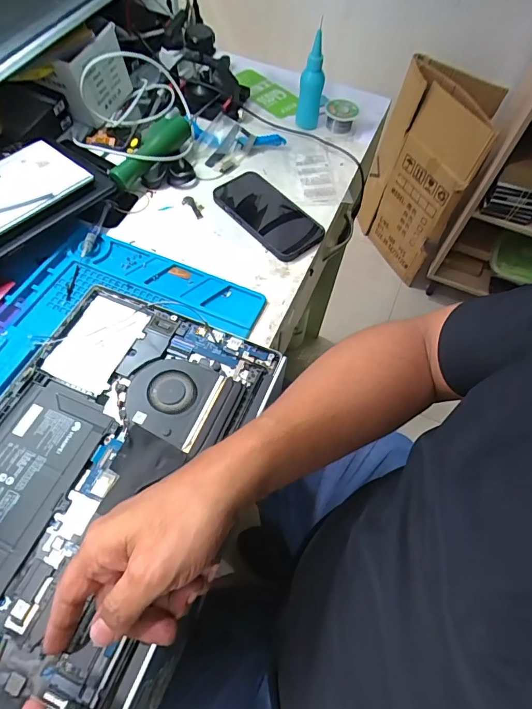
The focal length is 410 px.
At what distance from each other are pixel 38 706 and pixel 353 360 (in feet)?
1.07

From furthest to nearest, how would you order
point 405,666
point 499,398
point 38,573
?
point 38,573 > point 499,398 > point 405,666

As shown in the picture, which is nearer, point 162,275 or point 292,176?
point 162,275

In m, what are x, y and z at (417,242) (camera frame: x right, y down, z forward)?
(0.479, -0.353, 1.310)

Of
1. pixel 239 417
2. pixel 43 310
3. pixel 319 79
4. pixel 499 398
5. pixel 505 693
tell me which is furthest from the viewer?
pixel 319 79

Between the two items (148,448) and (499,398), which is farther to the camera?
(148,448)

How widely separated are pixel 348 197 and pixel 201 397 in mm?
363

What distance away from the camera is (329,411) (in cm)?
32.2

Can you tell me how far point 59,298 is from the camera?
463 mm

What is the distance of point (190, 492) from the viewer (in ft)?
0.86

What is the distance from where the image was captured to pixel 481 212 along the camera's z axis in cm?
108.3

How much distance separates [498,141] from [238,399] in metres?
0.98

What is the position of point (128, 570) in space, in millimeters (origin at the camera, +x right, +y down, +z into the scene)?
(-79, 125, 239)

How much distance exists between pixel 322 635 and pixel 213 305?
0.32 m

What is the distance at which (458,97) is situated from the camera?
102.5 centimetres

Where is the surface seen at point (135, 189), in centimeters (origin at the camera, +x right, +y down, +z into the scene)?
(-17.8, -22.6, 56.5)

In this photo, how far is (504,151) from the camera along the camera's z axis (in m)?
0.96

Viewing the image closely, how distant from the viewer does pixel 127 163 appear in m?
0.53

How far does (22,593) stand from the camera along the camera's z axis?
312mm

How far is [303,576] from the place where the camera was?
1.208 ft

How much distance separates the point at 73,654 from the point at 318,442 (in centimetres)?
23.1

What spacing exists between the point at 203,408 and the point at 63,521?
0.15 m
